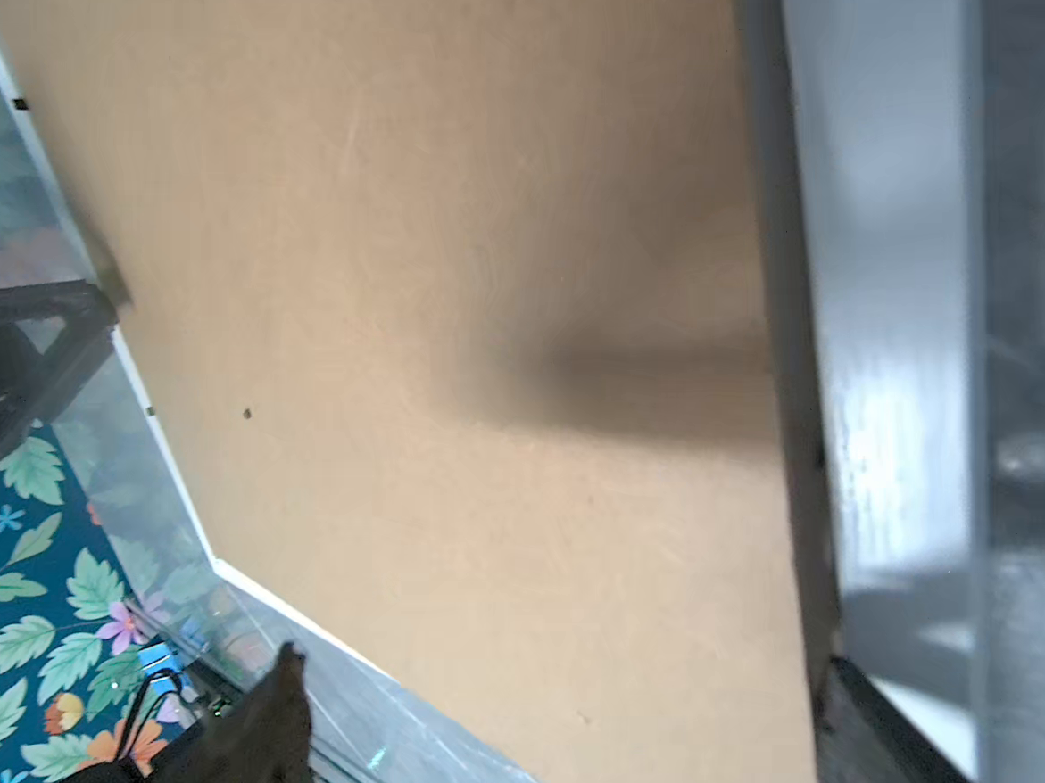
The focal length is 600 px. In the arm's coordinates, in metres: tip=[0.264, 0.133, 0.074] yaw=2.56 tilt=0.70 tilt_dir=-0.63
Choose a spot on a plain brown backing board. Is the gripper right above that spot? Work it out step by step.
Plain brown backing board: at (375, 56)
Spot straight below the gripper: (655, 564)
Gap right in the picture ≈ -0.056 m
Gap up in the picture ≈ 0.085 m
Picture right, in the arm's axes = (cos(yaw), sin(yaw)) = (cos(2.56), sin(2.56)) = (-0.836, 0.549)
Picture up, in the arm's axes = (-sin(yaw), cos(yaw)) = (-0.549, -0.836)
Move = gap right × picture right + gap up × picture up = -0.056 × (-0.836, 0.549) + 0.085 × (-0.549, -0.836) = (0.000, -0.102) m
Target = tip + move = (0.264, 0.133) + (0.000, -0.102) = (0.264, 0.031) m
Distance to move = √(0.000² + (-0.102)²) = 0.102 m
Lined up (within 0.02 m)? 0.102 ≥ 0.02, so no
